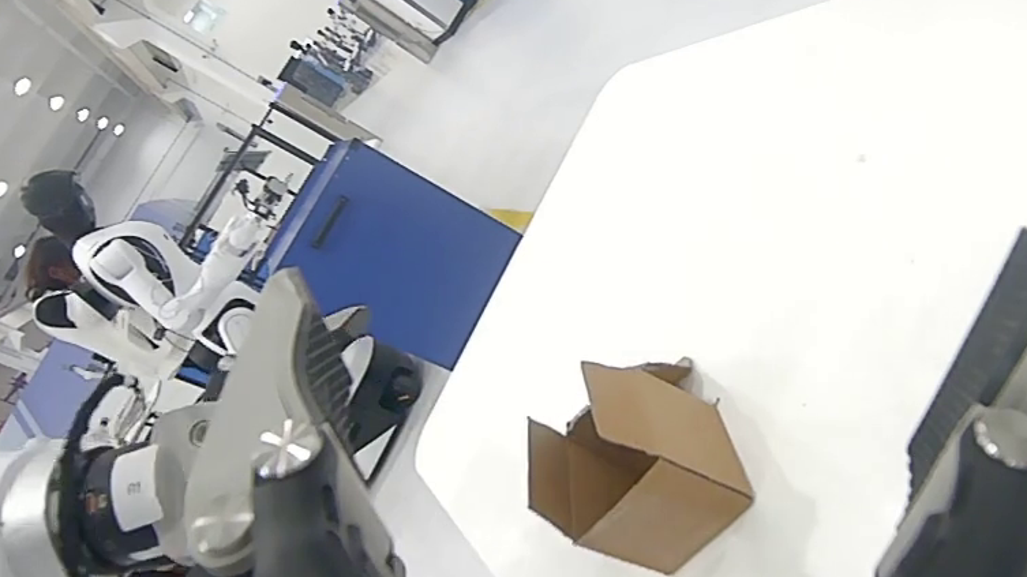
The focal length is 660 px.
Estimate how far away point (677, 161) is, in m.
0.681
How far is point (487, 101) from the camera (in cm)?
440.0
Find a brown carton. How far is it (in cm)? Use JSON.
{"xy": [644, 486], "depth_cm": 37.1}
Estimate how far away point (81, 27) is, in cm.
582.9
